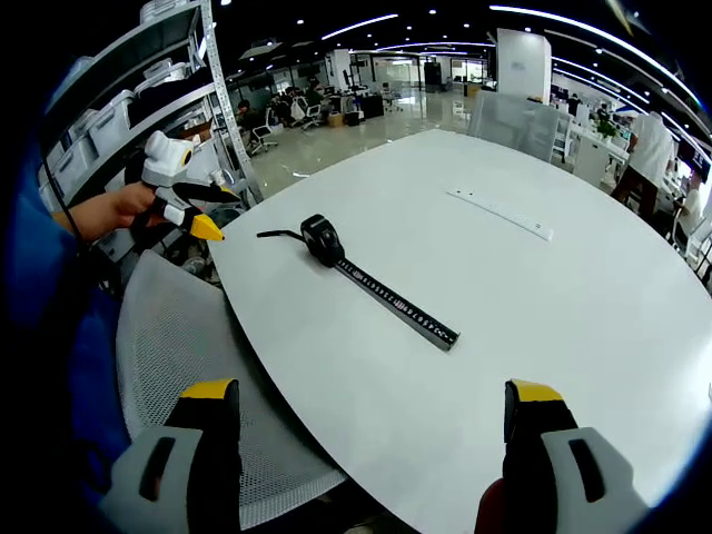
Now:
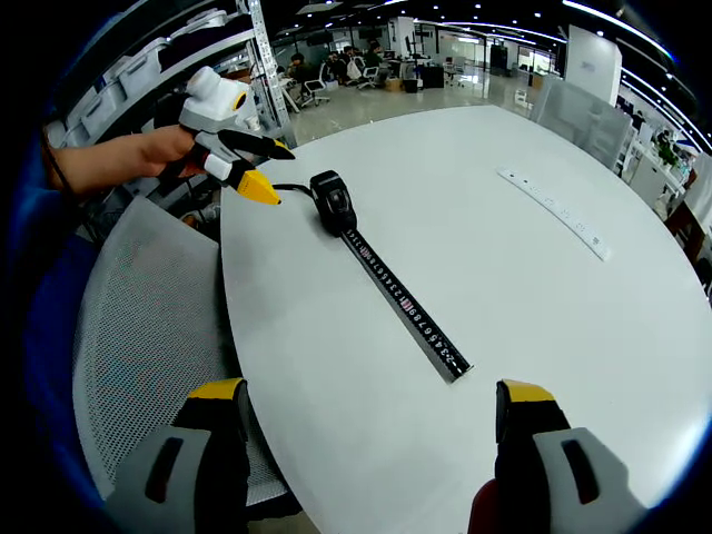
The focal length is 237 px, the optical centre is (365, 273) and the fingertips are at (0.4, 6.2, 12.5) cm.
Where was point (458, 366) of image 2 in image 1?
[449, 337]
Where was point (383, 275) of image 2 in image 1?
[376, 288]
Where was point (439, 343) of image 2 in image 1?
[431, 325]
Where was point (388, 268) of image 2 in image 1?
[378, 282]
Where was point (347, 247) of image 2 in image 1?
[341, 274]
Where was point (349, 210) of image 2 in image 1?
[337, 244]
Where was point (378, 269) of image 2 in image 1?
[371, 285]
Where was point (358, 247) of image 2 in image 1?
[351, 272]
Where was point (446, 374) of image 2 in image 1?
[442, 344]
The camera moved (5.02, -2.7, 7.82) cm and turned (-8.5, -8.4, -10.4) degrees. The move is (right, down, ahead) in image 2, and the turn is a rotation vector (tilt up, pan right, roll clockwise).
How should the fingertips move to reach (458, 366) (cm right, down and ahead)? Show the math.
In image 1: (449, 337)
Lens distortion: too large to triangulate
Depth by eye ≈ 21.0 cm
Right of the camera ≈ 9.3 cm
Down from the camera ≈ 9.3 cm
From the fingertips = (right, down, depth) - fingertips = (9.3, 9.3, 21.0) - (0.4, 6.2, 12.5) = (8.9, 3.1, 8.5) cm
Between the fingers? no
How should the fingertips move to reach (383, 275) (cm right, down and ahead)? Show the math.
In image 1: (376, 288)
Lens distortion: small
Corrected for the turn = (376, 288) rotated by (8.5, 8.4, 10.4) degrees = (411, 258)
Parallax in x = 411 - 383 = 28 px
Pixels from centre = 411 - 365 = 46 px
Depth = (focal length × move right - pixels from centre × move ahead) / parallax = (237 × 5.02 - 46 × 7.82) / 28 = (1189.74 - 359.72) / 28 = 830.02 / 28 = 29.6 cm
Right of the camera = (x - centre x) × depth / focal length = (383 - 365) × 29.6 / 237 = 2.2 cm
Down from the camera = (y - centre y) × depth / focal length = (275 - 273) × 29.6 / 237 = 0.2 cm
From the fingertips = (right, down, depth) - fingertips = (2.2, 0.2, 29.6) - (0.4, 6.2, 12.5) = (1.8, -6.0, 17.1) cm
Between the fingers? no
